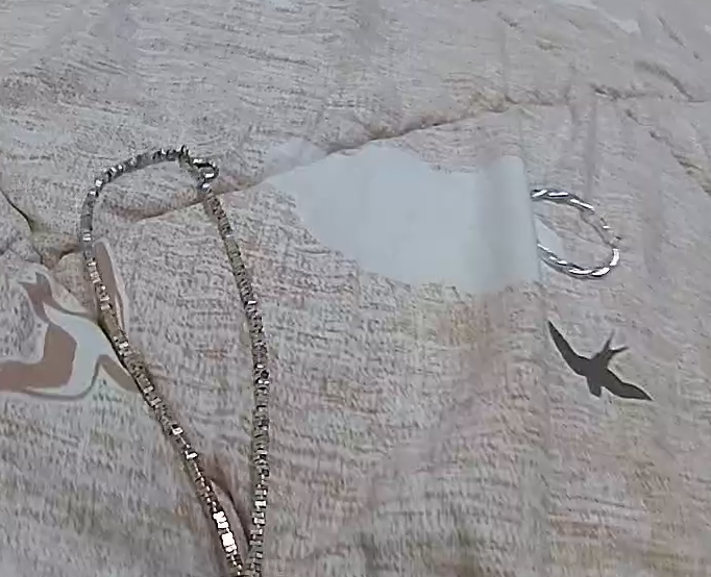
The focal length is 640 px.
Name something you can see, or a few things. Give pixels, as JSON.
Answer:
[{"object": "necklace", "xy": [171, 351]}]

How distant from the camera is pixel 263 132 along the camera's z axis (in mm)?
197

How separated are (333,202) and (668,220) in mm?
157

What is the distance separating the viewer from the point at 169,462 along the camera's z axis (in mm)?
120

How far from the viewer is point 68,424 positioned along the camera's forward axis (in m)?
0.117

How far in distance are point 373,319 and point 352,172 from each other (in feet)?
0.186

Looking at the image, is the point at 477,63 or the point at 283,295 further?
the point at 477,63

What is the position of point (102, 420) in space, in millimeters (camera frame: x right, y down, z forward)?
(-51, 26, 120)

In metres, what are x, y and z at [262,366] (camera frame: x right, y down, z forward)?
(-0.021, 0.017, 0.141)

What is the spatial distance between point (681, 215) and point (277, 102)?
17.9 centimetres

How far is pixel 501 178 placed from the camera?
0.220 meters

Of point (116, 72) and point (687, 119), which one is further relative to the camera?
point (687, 119)

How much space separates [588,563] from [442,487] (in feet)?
0.142

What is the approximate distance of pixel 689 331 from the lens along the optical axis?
21.0 centimetres

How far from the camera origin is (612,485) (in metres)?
0.155

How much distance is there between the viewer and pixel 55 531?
0.341 ft

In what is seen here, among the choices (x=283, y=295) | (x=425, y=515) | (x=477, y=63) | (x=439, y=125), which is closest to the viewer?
(x=425, y=515)

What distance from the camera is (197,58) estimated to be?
0.702ft
